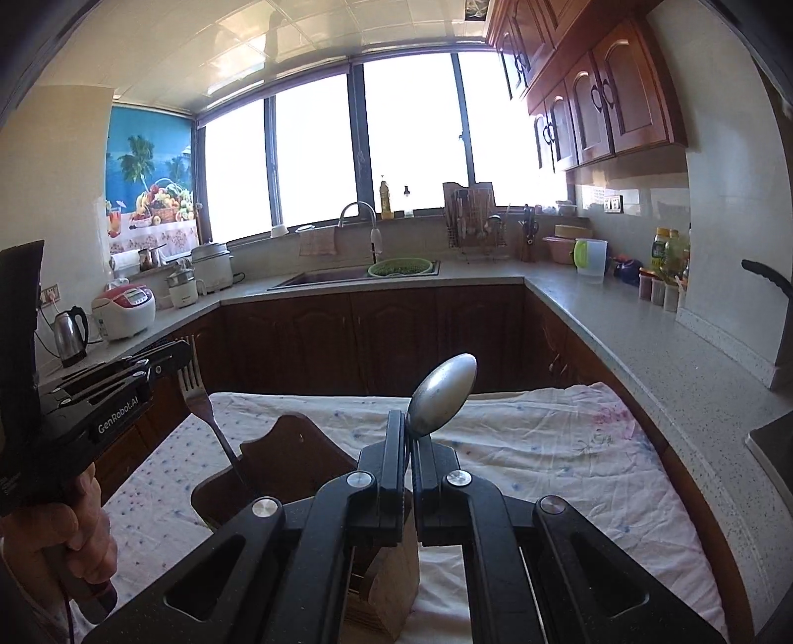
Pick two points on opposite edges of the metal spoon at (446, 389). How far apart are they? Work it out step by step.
Actual size ≈ 3.8 cm
Edges: (408, 433), (474, 357)
Size in the image = √((474 - 408)² + (433 - 357)²) = 101 px
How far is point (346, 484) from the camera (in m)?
0.075
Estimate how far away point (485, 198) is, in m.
1.340
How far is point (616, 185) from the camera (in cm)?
105.4
